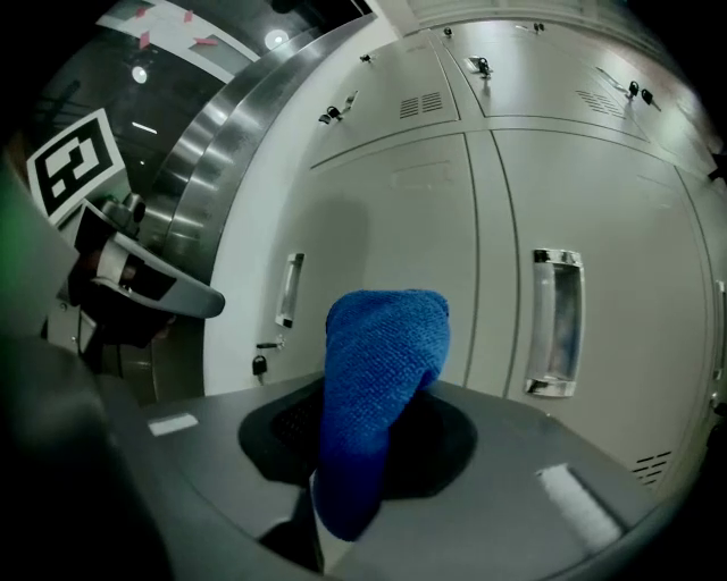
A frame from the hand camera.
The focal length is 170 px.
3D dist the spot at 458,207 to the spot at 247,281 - 0.32 metres
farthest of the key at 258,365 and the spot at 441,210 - the key at 258,365
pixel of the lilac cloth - no lilac cloth visible
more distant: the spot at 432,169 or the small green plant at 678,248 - not found
